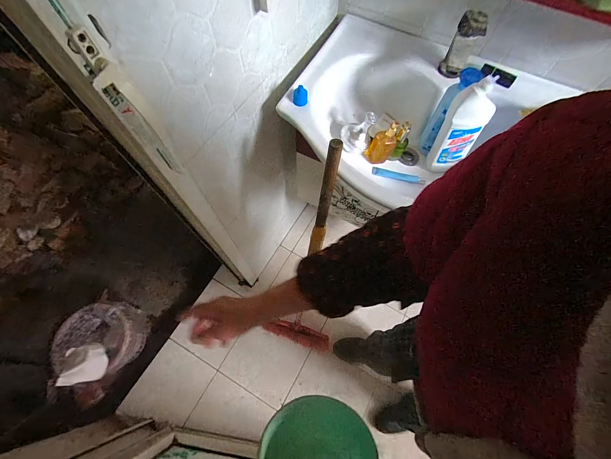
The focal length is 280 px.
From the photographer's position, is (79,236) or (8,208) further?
(79,236)

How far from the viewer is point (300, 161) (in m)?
0.844

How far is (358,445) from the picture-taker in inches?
17.07

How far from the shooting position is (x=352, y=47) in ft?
2.530

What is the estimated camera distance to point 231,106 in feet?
1.800

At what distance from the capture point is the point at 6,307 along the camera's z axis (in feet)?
4.126

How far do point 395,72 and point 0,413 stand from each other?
173.0 centimetres

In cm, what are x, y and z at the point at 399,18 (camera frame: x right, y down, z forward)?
(23.1, -51.9, 68.6)

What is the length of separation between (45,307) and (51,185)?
0.640 metres

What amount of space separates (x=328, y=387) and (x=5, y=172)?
4.790ft

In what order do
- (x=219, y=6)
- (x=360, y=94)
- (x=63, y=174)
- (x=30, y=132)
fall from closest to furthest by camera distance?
(x=219, y=6) → (x=360, y=94) → (x=30, y=132) → (x=63, y=174)

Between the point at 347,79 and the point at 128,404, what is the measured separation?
144.2 cm

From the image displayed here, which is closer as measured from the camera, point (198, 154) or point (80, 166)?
point (198, 154)

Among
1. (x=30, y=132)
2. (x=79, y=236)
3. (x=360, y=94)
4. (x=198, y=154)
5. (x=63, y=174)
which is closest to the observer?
(x=198, y=154)

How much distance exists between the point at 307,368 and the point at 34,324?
1.334 m

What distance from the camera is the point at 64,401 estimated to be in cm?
114.8

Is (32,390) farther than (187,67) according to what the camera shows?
Yes

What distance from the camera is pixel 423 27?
2.223ft

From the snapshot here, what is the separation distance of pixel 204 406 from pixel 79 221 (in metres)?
1.046

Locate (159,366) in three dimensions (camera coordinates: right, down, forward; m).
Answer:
(-0.622, 0.582, 1.189)

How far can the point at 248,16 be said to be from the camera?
483mm

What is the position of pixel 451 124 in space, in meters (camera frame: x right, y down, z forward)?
(0.302, -0.216, 0.577)

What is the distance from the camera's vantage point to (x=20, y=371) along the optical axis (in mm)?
1088
